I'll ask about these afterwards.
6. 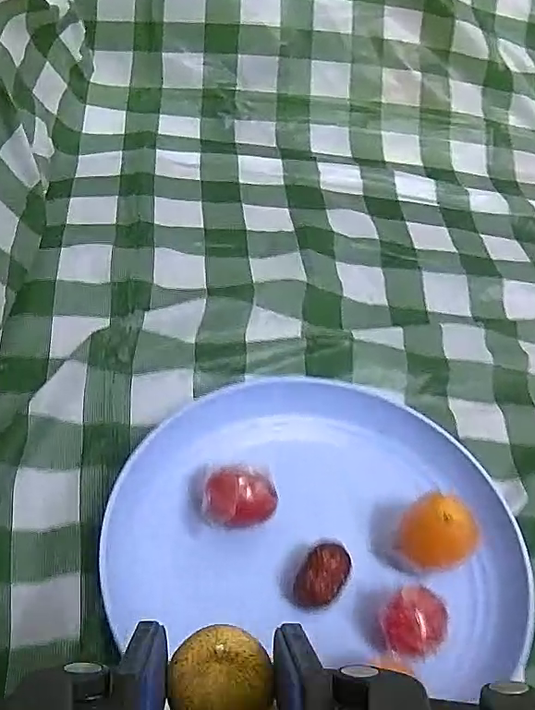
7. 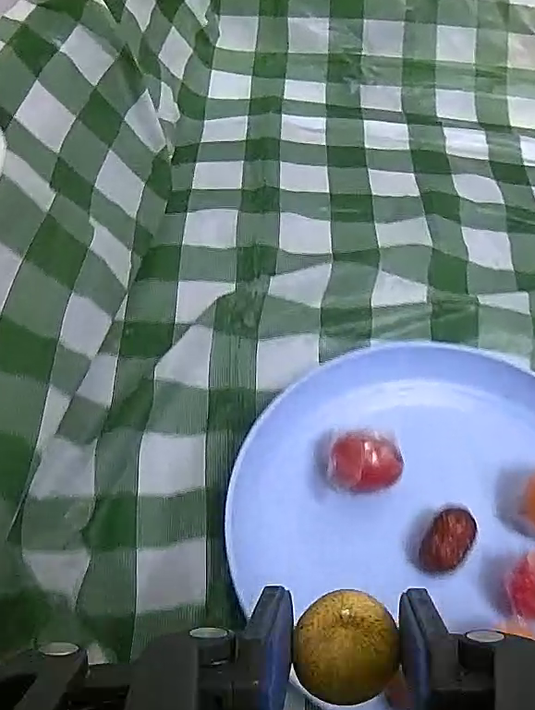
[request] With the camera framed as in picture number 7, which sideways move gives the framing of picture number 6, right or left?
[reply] Right.
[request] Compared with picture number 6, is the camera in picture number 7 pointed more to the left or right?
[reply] Left.
